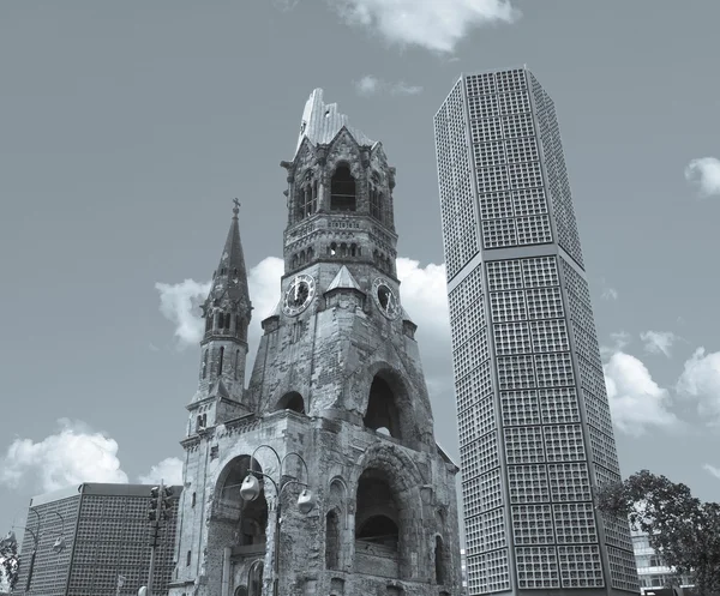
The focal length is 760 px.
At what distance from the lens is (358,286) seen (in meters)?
56.7

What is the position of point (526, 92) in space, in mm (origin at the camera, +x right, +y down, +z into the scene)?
(11290, -13940, 51469)

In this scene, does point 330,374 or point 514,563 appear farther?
point 330,374

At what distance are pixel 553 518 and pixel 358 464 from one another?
13978 mm

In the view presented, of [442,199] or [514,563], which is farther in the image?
[442,199]

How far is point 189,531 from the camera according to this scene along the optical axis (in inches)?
1967

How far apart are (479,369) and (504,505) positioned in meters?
8.35

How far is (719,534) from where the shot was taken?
2989cm

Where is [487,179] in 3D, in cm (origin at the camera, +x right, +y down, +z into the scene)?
(834, -775, 4944)

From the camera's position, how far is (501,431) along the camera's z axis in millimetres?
42156

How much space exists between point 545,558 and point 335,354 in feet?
65.4

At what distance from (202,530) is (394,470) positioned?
13367 mm

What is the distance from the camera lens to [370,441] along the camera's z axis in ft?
166

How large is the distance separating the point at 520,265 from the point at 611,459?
41.0 feet

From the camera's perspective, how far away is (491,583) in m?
39.7

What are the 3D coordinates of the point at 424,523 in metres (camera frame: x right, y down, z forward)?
(4.36, 15.33, 51.50)

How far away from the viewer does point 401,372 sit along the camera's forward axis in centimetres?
5647

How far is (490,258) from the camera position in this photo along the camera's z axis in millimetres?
46812

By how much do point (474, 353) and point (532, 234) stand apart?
830 cm

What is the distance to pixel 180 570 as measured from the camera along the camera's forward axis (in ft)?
161

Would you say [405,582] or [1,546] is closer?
[1,546]
